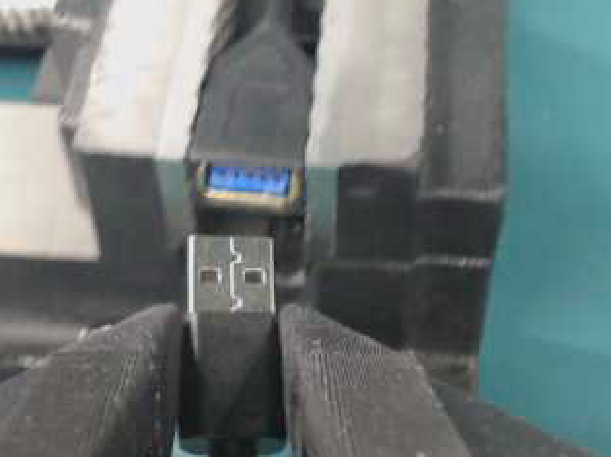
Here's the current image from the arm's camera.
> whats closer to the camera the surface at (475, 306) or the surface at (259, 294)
The surface at (259, 294) is closer to the camera.
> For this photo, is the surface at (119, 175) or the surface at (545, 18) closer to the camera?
It's the surface at (119, 175).
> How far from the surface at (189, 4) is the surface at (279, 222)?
Approximately 1.7 inches.
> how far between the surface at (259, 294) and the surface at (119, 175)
Roughly 2.2 inches.
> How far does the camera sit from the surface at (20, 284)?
Somewhere near 9.3 inches.
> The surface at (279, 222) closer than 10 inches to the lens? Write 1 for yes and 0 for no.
1
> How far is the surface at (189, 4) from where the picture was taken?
Estimated at 9.1 inches.
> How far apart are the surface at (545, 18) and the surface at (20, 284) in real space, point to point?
Around 5.9 inches, point to point.
